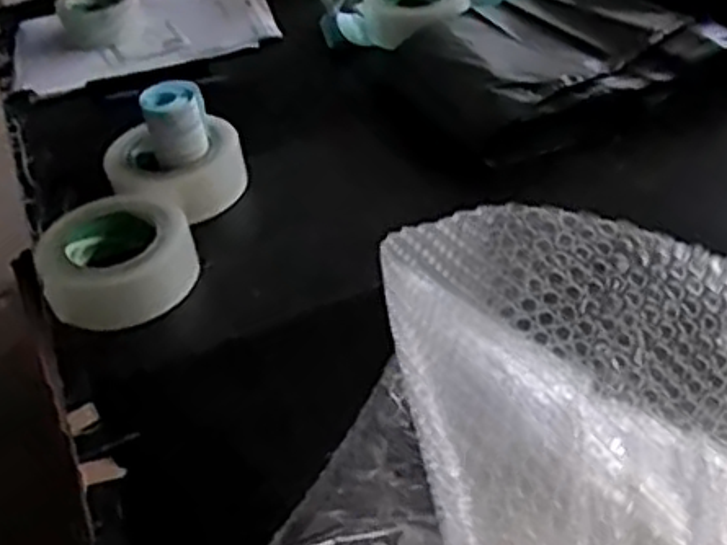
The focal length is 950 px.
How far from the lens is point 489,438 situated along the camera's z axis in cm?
37.3

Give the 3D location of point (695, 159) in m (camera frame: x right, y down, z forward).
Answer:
(0.297, -0.101, 0.831)

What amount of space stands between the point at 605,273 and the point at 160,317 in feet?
1.47

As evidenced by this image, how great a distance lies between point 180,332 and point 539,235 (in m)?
0.41

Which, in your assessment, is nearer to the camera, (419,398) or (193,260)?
(419,398)

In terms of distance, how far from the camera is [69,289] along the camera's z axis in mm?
722

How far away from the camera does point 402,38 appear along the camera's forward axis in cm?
97.4

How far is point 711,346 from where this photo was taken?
37.2cm

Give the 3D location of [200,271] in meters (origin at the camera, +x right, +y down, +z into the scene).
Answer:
(-0.128, -0.001, 0.757)

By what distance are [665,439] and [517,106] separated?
52.3 cm

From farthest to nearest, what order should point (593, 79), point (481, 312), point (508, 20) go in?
point (508, 20) → point (593, 79) → point (481, 312)

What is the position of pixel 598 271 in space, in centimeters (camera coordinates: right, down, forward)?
(9.5, 0.0, 38.1)

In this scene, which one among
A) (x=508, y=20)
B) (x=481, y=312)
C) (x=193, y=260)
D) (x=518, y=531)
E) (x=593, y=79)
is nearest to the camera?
(x=518, y=531)

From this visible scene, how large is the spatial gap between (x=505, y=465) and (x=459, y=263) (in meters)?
0.10

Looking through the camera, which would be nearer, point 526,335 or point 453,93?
point 526,335

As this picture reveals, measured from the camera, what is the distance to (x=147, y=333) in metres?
0.74

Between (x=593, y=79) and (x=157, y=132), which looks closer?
(x=157, y=132)

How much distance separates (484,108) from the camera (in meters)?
0.85

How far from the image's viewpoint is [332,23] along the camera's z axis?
3.293 ft

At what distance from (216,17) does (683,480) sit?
2.624ft

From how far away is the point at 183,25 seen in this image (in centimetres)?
102.1

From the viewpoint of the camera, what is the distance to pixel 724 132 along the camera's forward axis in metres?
0.85

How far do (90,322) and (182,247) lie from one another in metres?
0.09
